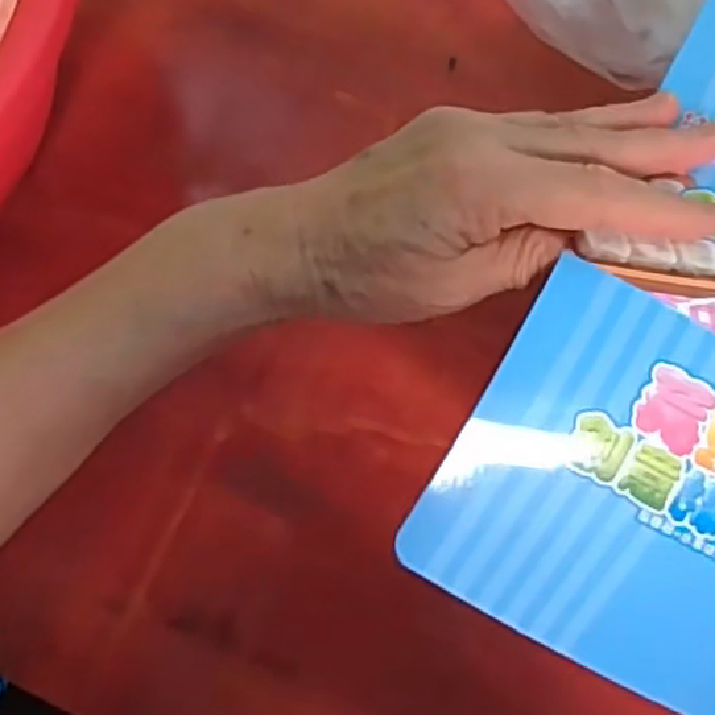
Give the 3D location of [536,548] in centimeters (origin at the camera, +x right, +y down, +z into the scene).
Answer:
(5.2, 5.2, 26.9)

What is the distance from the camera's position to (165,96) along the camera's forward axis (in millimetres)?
445

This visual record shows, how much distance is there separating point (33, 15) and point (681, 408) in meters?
0.265

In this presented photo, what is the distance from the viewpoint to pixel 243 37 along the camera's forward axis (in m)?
0.451

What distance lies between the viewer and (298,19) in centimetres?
45.3

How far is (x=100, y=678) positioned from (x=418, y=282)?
224 millimetres

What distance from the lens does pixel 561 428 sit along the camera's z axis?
10.18 inches

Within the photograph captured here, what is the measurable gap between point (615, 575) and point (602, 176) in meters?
0.116

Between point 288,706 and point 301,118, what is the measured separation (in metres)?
0.266

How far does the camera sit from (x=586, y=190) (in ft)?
0.828

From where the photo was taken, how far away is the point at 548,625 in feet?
0.907

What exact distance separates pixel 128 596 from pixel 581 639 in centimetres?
19.7

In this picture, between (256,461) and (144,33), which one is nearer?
(256,461)

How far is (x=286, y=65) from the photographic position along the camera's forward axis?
449 mm

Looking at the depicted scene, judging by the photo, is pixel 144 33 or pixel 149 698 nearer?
pixel 149 698

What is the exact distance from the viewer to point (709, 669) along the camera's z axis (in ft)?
0.943

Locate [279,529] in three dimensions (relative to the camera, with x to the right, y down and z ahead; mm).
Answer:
(-32, 68, 396)

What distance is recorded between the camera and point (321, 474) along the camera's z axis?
0.401 m

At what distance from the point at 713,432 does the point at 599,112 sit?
110 millimetres

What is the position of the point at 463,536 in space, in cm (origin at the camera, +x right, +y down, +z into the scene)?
(3.1, 4.9, 26.8)
